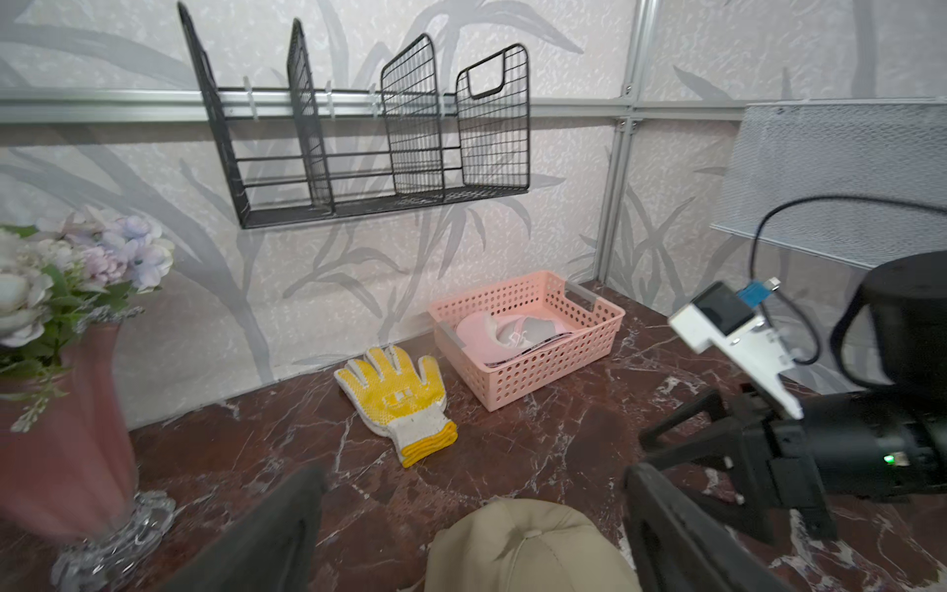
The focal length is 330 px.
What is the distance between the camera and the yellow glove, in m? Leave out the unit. 0.497
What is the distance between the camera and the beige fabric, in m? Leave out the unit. 0.241
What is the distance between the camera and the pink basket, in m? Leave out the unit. 0.731
